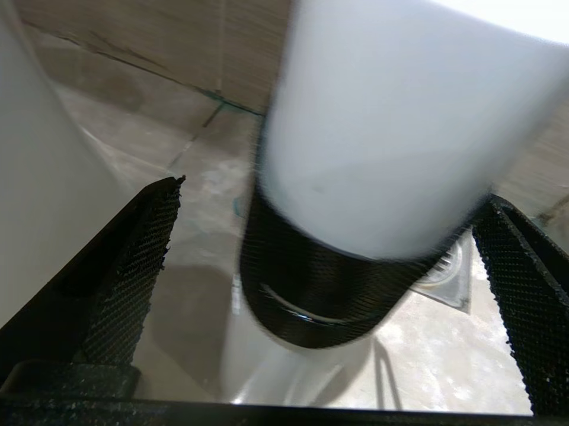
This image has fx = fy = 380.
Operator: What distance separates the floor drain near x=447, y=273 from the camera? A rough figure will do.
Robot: ~32 centimeters
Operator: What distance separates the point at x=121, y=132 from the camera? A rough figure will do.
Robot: ~36 centimeters
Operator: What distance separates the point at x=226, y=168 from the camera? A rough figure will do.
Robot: ~35 centimeters
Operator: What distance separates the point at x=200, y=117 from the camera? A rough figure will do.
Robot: ~39 centimeters
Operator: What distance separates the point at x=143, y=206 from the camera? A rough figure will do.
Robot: ~10 centimeters
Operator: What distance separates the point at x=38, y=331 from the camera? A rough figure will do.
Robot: ~7 centimeters
